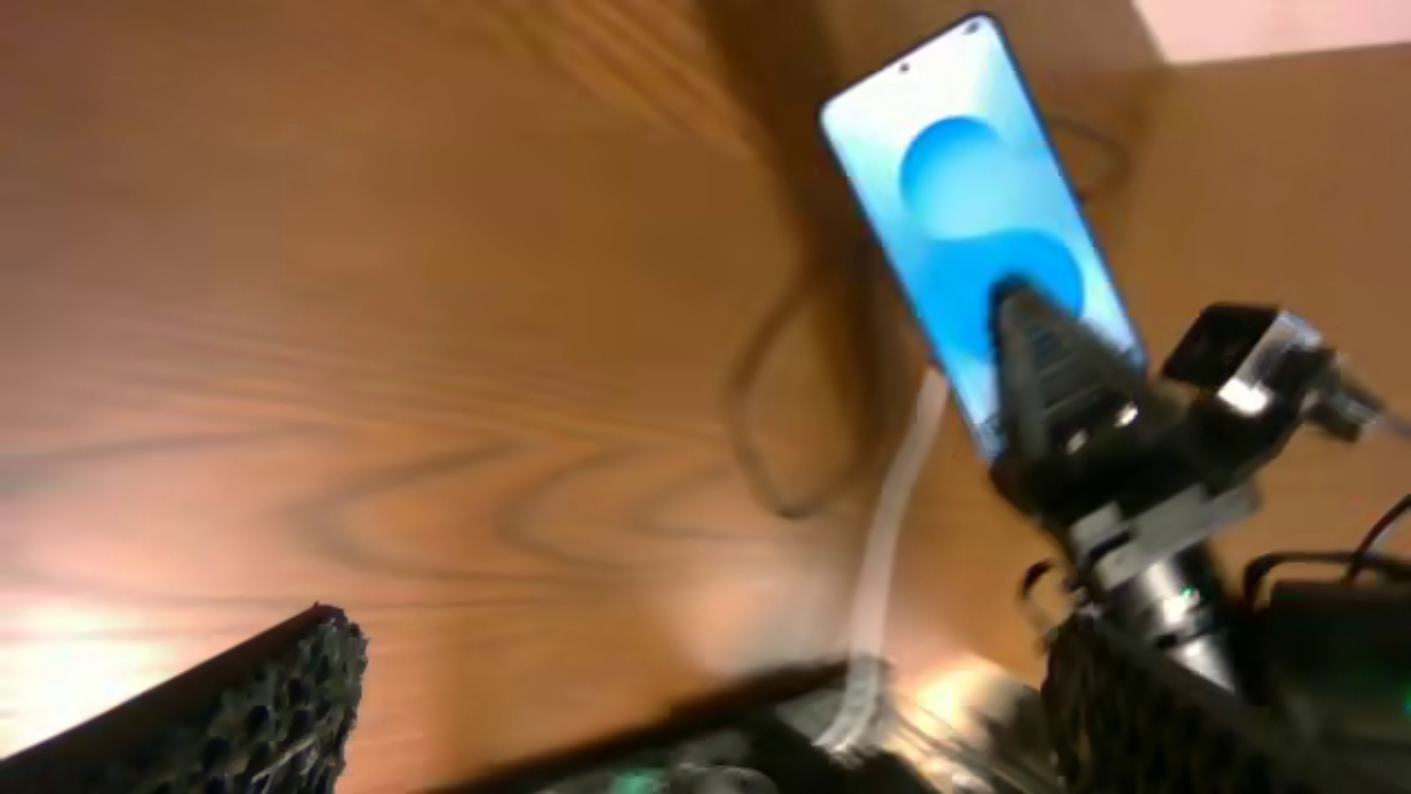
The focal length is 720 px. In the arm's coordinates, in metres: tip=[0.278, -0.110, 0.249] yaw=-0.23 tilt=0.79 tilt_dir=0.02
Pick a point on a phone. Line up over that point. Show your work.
Phone: pixel (933, 129)
Spot straight below the gripper: (238, 347)
Error right in the image ≈ 0.210 m
Error up in the image ≈ 0.083 m
Image right, in the arm's axes = (cos(yaw), sin(yaw)) = (cos(-0.23), sin(-0.23)) = (0.974, -0.228)
Image up, in the arm's axes = (-sin(yaw), cos(yaw)) = (0.228, 0.974)
Move = error right × image right + error up × image up = 0.210 × (0.974, -0.228) + 0.083 × (0.228, 0.974) = (0.223, 0.033) m
Goal = tip + move = (0.278, -0.110) + (0.223, 0.033) = (0.501, -0.077) m
Distance to move = √(0.223² + 0.033²) = 0.225 m
Lined up before the move (within 0.02 m)? 0.225 ≥ 0.02, so no
